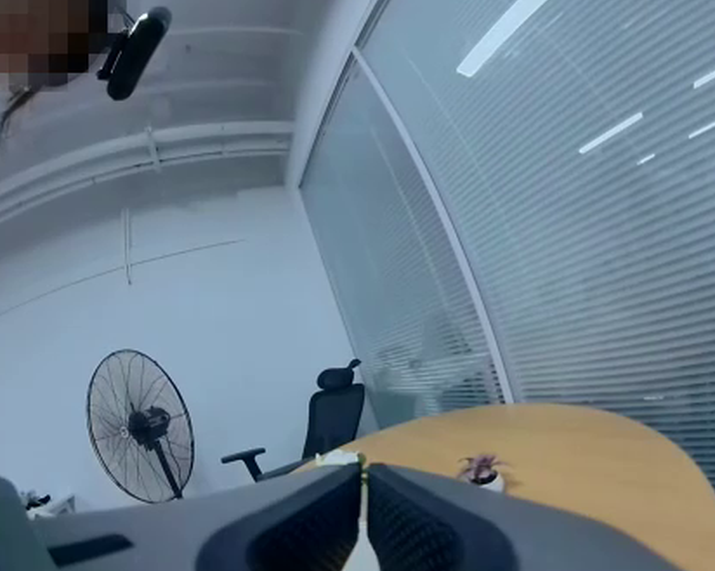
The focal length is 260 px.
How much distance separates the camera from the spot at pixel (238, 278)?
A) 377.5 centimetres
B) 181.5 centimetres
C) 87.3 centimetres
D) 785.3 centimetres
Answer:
B)
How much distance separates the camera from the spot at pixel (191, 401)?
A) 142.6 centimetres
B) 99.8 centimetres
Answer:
A)
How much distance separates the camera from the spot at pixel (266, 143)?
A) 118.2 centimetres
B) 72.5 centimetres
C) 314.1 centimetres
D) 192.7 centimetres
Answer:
D)
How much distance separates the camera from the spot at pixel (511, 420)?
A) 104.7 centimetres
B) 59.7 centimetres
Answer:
B)
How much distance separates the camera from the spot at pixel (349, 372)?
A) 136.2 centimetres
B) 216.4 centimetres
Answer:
A)
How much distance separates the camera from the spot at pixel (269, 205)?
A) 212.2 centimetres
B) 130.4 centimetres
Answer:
A)
